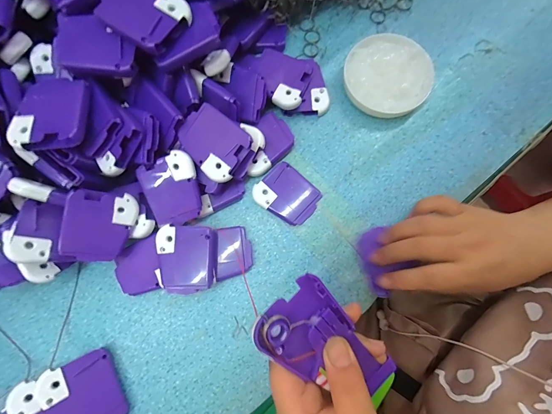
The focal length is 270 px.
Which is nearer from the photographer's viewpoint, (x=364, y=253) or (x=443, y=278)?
(x=443, y=278)

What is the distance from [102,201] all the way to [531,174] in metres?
1.552

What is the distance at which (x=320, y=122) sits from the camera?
296 millimetres

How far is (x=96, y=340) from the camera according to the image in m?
0.262

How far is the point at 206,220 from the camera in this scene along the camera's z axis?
0.915 ft

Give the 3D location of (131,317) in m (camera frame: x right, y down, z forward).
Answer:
(-0.141, 0.108, 0.265)

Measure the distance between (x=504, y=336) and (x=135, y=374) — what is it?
338 millimetres

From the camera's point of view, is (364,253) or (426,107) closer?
(364,253)

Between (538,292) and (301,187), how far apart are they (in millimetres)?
232

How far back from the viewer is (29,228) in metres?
0.224

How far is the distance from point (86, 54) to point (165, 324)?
24.3 centimetres

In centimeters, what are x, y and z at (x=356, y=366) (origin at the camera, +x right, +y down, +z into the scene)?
(4.9, 9.7, 16.2)

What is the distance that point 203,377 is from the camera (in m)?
0.253

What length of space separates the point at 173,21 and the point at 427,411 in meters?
0.392

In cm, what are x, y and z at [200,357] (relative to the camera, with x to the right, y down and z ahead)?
(-7.1, 14.3, 25.6)

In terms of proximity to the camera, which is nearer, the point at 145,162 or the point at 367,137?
the point at 145,162

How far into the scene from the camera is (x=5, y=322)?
10.42 inches

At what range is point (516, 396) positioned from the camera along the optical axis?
0.201m

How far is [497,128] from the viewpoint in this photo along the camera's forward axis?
289 millimetres

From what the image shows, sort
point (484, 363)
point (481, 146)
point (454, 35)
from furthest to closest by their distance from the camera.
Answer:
point (454, 35)
point (481, 146)
point (484, 363)

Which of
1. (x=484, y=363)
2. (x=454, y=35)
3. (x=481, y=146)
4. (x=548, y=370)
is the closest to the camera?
(x=548, y=370)

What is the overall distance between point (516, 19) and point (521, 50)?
4.3cm

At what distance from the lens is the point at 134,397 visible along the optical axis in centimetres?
25.2
